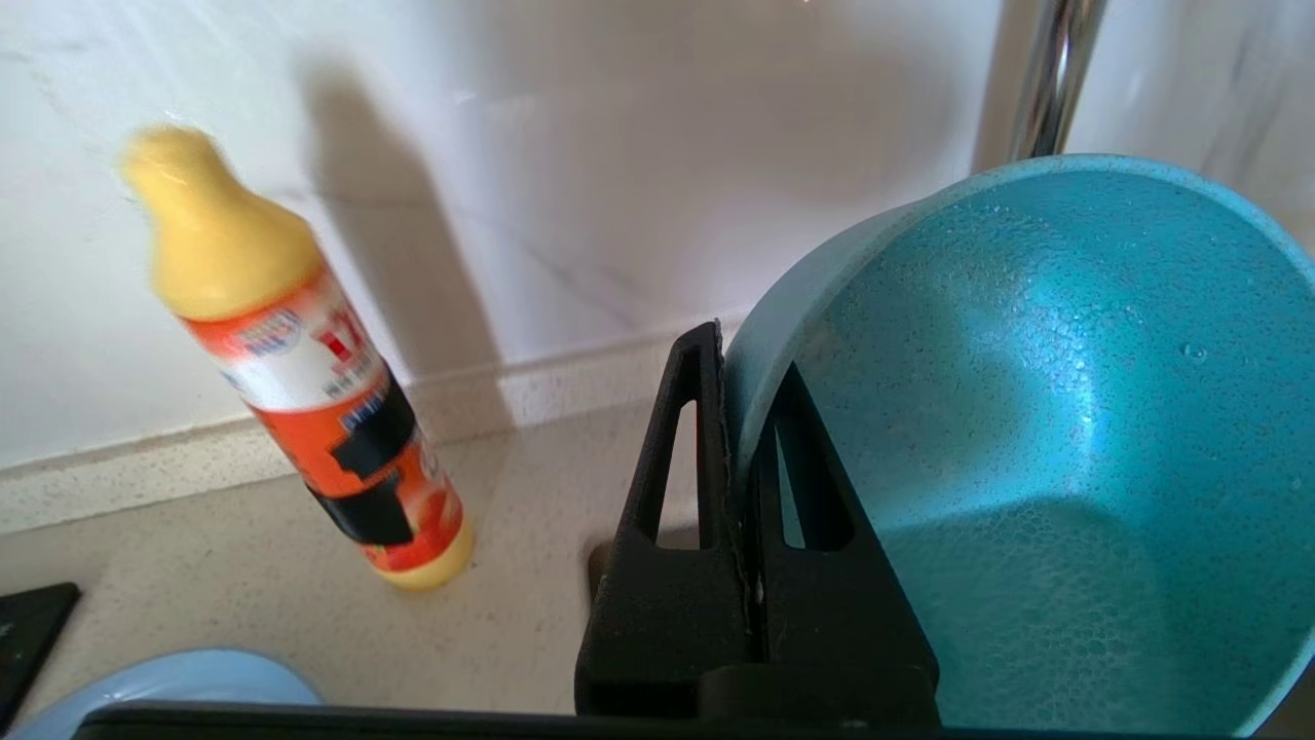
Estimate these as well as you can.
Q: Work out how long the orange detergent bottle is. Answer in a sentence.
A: The length of the orange detergent bottle is about 0.236 meters.
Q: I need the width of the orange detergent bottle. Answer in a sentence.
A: A grasp on the orange detergent bottle requires a jaw opening of about 0.054 meters.
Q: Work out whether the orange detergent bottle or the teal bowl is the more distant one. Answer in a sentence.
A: In this photo, of the orange detergent bottle and the teal bowl, the more distant one is the orange detergent bottle.
